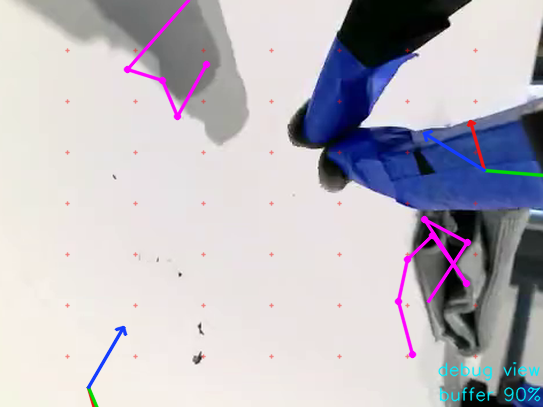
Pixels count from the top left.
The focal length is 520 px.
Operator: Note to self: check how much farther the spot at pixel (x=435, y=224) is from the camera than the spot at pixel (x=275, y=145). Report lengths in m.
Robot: 0.147 m
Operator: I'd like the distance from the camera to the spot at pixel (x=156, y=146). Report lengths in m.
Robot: 0.125 m
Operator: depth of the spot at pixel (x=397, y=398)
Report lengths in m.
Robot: 0.301 m
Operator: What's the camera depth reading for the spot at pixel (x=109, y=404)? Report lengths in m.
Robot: 0.124 m
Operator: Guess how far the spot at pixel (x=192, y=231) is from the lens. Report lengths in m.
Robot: 0.139 m
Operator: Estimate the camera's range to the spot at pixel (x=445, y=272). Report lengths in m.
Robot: 0.332 m
